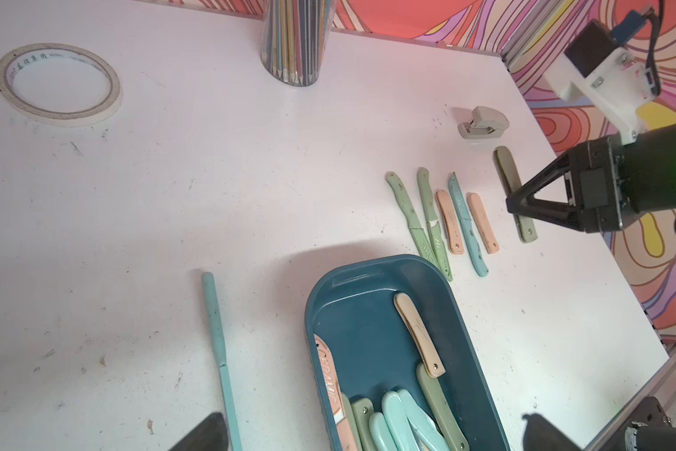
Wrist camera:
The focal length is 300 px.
The fingertips would draw even with the teal knife at 463,211 after a forward move of 0.381 m.
The teal knife at 463,211 is positioned to the gripper's right.
Measured along the approach axis, the fingertips are short of the slim mint-green knife at 391,178 by 0.371 m.
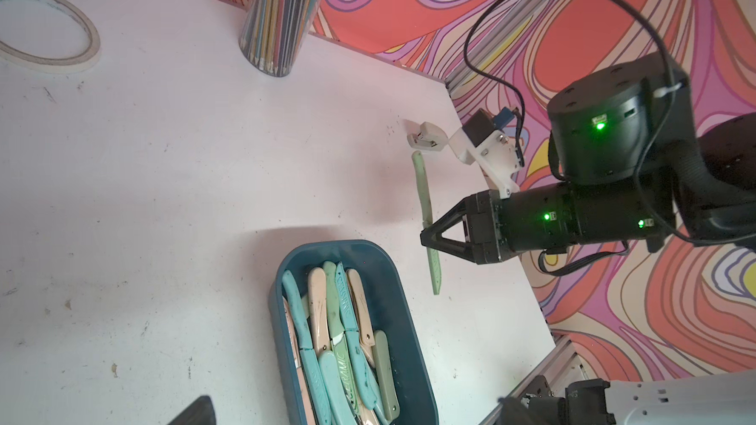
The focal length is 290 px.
The fingertips would draw even with the tape roll after a forward move of 0.264 m.
The tape roll is positioned to the gripper's left.
